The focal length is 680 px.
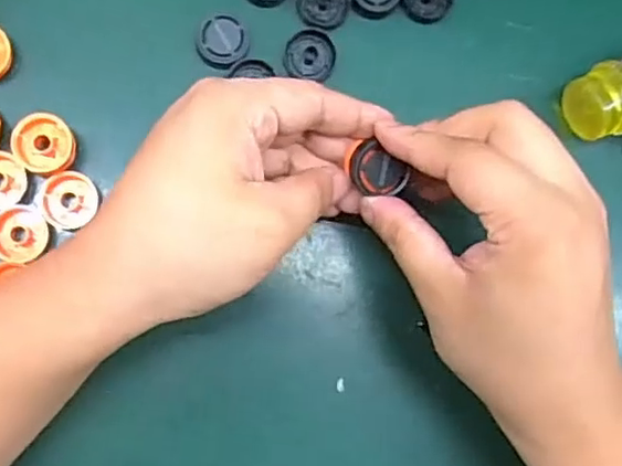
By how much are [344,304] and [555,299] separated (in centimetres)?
11.0

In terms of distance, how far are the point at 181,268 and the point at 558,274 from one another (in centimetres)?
13.1

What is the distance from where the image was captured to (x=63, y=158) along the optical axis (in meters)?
0.305

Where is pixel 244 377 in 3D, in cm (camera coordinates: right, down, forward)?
(-3.1, 6.8, 31.9)

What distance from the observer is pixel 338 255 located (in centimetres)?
33.1

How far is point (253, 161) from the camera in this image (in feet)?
0.826

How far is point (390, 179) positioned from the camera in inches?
11.46

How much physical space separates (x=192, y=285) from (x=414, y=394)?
14.3 cm

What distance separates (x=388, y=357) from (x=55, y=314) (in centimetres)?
16.3

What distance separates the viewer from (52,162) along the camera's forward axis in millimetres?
304

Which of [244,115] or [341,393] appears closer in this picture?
[244,115]

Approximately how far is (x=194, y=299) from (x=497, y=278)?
0.109 metres

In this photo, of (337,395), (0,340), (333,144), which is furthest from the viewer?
(337,395)

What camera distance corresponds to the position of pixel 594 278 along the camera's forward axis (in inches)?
9.67

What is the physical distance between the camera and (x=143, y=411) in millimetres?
309

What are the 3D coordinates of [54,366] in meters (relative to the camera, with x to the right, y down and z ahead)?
(-0.089, 0.046, 0.232)

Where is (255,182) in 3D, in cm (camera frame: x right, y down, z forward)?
(-2.0, -1.8, 24.8)

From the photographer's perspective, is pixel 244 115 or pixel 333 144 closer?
pixel 244 115

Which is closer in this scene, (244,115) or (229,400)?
(244,115)

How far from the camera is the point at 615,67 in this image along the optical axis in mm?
329

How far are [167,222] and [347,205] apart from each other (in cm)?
9.5

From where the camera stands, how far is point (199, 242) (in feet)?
0.766

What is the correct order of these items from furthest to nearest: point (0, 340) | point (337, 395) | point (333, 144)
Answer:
point (337, 395), point (333, 144), point (0, 340)
